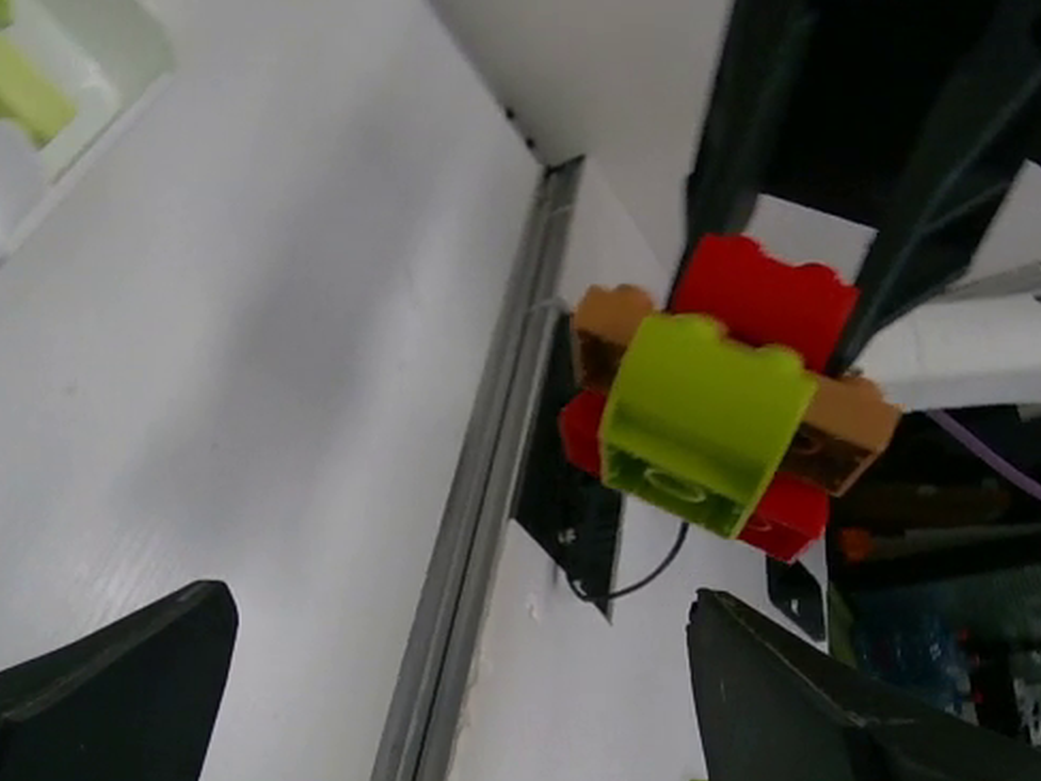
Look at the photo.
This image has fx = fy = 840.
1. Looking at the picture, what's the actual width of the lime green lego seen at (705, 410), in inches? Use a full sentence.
The lime green lego seen at (705, 410) measures 1.3 in across.
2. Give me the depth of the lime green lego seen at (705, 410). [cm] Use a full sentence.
Along the camera's viewing axis, the lime green lego seen at (705, 410) is 14.6 cm out.
